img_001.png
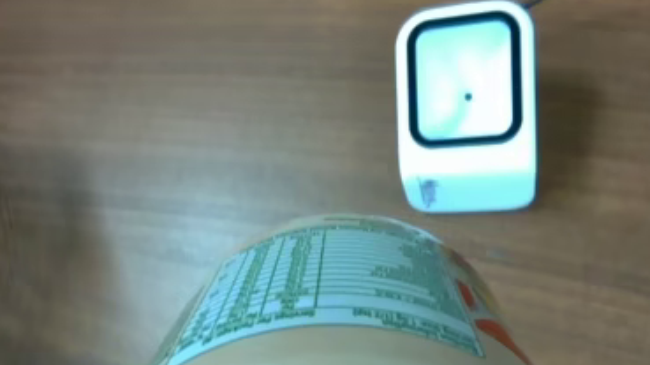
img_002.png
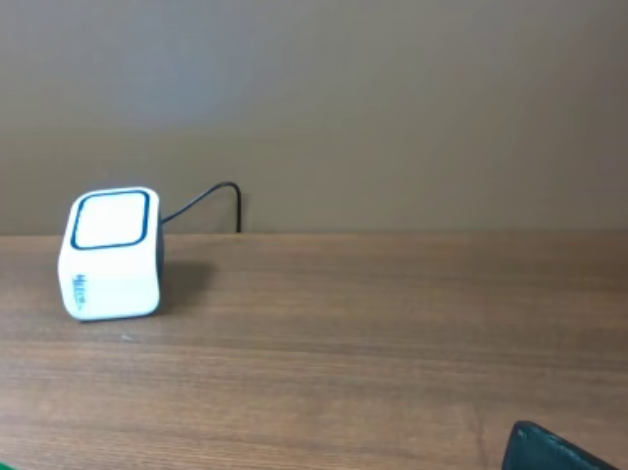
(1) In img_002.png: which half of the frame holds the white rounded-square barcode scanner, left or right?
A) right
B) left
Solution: B) left
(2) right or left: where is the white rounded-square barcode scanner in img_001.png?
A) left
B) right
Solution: B) right
